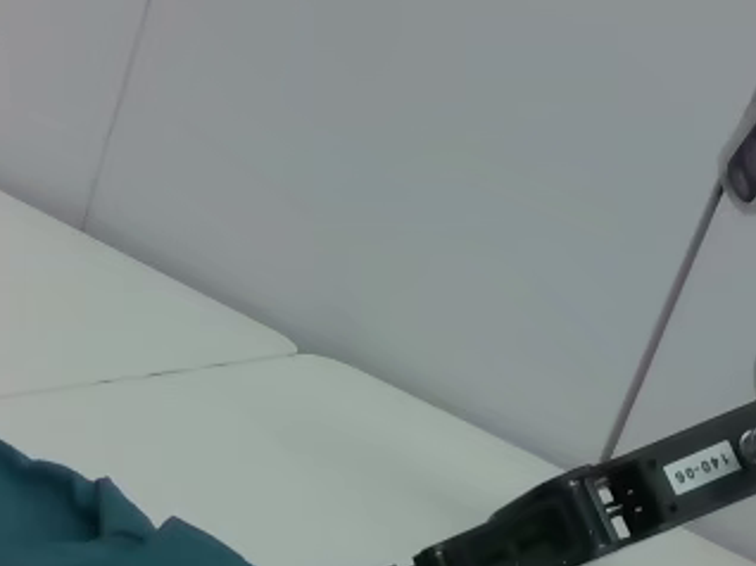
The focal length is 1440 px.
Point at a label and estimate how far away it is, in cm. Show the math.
Pixel: (712, 462)
Edges: (671, 481), (736, 453)
Span in pixels = sqrt((736 - 671)**2 + (481 - 453)**2) = 71 px
Actual span ~ 2.2 cm
Distance from the camera = focal length * actual span / span in pixels = 1440 * 2.2 / 71 = 44.6 cm
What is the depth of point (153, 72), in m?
0.92
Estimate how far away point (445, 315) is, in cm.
84.6
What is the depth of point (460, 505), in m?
0.69
